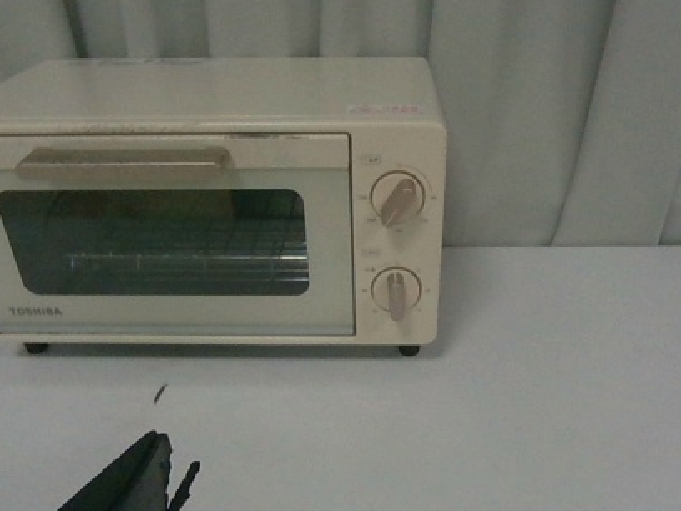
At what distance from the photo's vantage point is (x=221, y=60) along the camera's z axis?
589mm

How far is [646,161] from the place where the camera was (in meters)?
0.627

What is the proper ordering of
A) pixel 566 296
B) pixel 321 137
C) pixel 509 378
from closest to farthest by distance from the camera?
pixel 321 137
pixel 509 378
pixel 566 296

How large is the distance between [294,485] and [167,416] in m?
0.120

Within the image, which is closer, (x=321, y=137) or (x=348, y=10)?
(x=321, y=137)

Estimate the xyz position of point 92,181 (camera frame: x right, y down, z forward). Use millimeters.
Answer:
(-155, -46, 423)

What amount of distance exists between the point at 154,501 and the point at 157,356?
476 mm

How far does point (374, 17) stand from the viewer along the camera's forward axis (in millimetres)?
578

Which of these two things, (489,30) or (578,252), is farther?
(578,252)

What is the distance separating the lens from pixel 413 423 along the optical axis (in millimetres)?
474

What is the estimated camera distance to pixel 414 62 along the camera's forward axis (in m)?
0.575

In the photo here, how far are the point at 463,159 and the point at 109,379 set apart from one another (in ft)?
1.230

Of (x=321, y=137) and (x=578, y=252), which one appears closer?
(x=321, y=137)

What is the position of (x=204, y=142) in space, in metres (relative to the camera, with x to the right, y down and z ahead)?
(-0.086, -0.071, 0.427)

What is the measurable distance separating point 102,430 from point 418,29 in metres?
0.415

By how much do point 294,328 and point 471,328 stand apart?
173mm

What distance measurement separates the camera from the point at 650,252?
0.706 m

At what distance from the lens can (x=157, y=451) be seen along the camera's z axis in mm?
95

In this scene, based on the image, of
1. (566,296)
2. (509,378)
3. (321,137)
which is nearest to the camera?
(321,137)

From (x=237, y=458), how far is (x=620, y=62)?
462 millimetres

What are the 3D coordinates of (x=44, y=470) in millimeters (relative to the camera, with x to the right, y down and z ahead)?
(-197, 143, 439)

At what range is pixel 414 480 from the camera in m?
0.425

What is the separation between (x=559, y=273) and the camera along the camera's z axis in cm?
67.5
